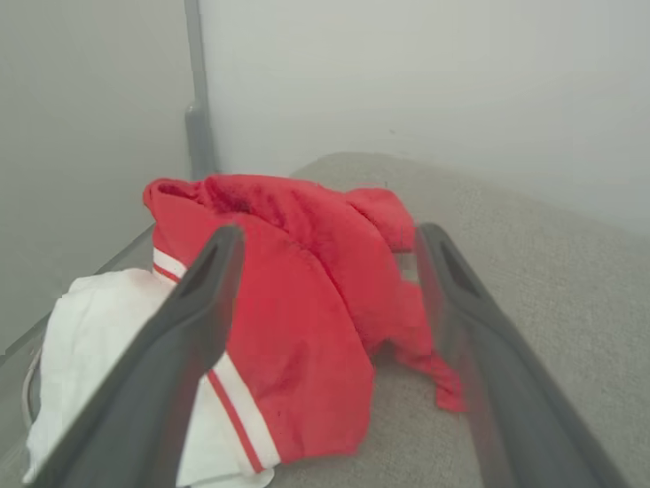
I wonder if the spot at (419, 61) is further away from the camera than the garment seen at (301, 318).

yes

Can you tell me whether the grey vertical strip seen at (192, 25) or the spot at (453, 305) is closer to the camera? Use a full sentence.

Comparing how far the grey vertical strip seen at (192, 25) and the spot at (453, 305) are from the camera, the nearer is the spot at (453, 305).

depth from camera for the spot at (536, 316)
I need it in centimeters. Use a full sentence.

In this image, the depth of the spot at (536, 316) is roughly 29.0 centimeters.

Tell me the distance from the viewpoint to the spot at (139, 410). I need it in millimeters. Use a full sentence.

Relative to the camera, the spot at (139, 410) sits at a depth of 64 millimeters.

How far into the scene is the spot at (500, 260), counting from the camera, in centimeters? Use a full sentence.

The camera sees the spot at (500, 260) at a depth of 32.8 centimeters.

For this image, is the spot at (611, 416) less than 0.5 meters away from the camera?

yes

